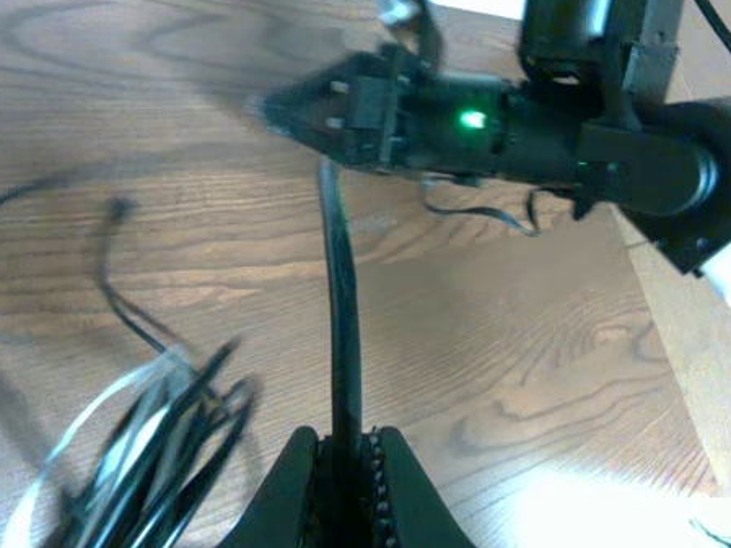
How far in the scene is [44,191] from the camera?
389 millimetres

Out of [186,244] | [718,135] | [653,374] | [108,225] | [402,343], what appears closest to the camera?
[718,135]

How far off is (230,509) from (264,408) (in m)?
0.081

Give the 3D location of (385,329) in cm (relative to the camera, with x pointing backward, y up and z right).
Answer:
(-54.0, -5.6, 1.9)

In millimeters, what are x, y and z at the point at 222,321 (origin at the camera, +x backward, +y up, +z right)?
(-443, -40, -121)

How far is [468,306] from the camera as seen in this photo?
0.616 metres

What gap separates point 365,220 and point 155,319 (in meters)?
0.243

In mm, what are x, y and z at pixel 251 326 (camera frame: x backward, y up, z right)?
(-457, -45, -99)

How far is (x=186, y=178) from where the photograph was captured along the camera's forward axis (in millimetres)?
459

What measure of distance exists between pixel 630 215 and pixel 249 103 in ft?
1.306

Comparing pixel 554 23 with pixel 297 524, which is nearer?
pixel 297 524

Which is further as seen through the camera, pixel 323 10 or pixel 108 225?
pixel 323 10

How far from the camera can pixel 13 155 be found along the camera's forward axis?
0.383 meters

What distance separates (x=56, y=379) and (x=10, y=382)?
1.07 inches

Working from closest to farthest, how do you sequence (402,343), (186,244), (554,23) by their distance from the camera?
(554,23) → (186,244) → (402,343)

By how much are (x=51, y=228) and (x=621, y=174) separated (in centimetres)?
37.8

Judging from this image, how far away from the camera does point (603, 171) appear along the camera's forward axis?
226 millimetres

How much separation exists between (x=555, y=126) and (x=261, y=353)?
0.307 metres

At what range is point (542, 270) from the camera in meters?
0.717

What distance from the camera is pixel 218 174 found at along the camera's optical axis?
1.569 feet

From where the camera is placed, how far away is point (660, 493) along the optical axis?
73.4 cm

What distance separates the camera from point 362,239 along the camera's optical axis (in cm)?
55.3

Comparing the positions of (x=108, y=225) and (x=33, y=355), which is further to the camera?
(x=108, y=225)
